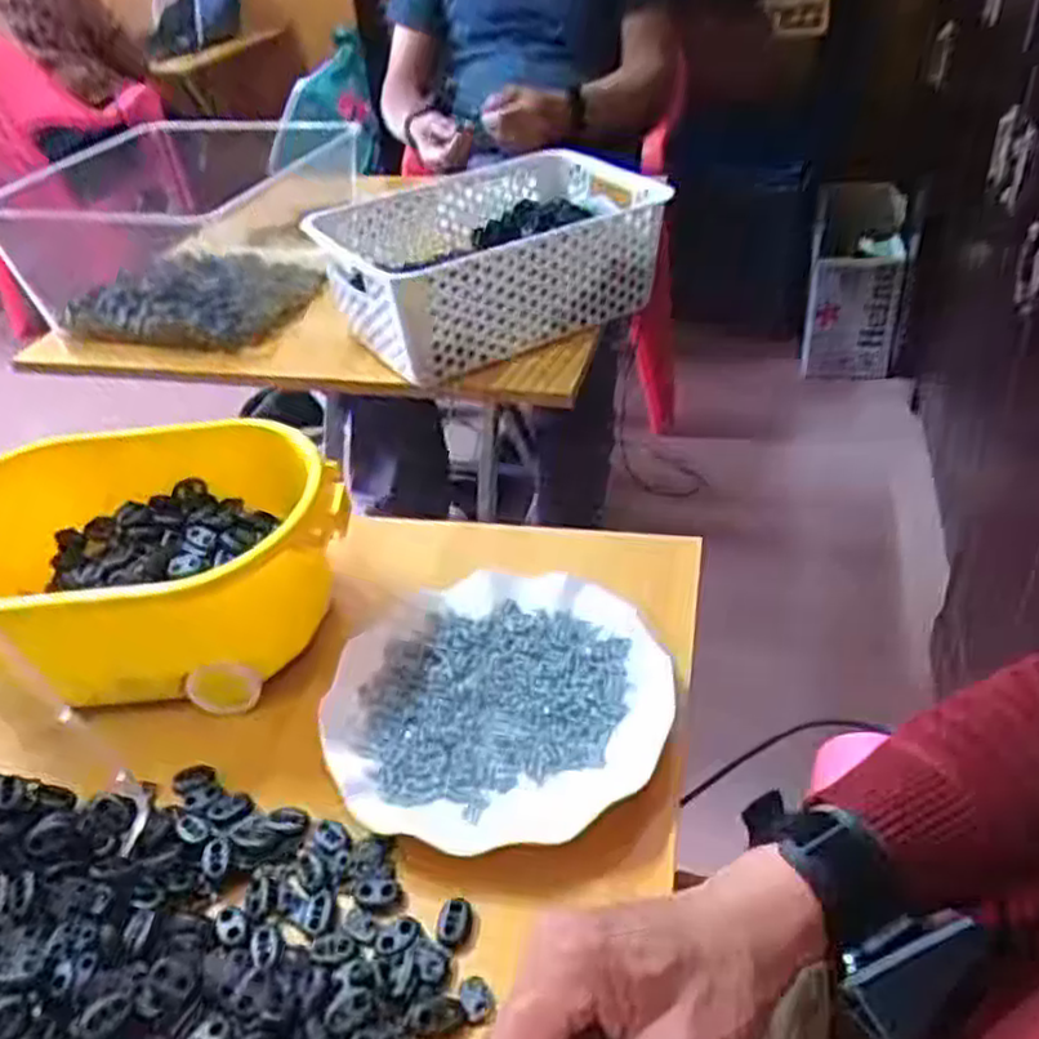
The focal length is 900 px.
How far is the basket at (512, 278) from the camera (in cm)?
87.7
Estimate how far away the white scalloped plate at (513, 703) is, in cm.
49.4
